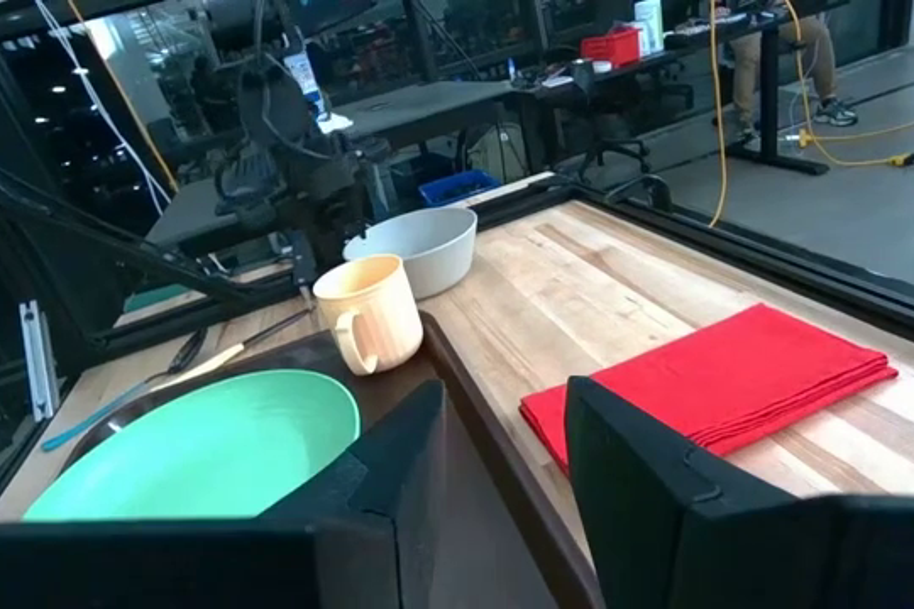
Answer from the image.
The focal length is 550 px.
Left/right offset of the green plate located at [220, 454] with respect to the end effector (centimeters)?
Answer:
left 20.6 centimeters
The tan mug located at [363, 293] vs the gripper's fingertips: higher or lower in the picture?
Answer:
higher
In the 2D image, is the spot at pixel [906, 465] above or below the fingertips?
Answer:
below
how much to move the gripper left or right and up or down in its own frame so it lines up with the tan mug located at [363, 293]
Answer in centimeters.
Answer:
left 8.7 centimeters and down 9.9 centimeters
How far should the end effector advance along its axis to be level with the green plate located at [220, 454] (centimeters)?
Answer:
29.3 centimeters
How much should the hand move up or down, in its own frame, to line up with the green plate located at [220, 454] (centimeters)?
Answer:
down 22.4 centimeters
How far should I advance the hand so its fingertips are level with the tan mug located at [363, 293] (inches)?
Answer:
13.7 inches
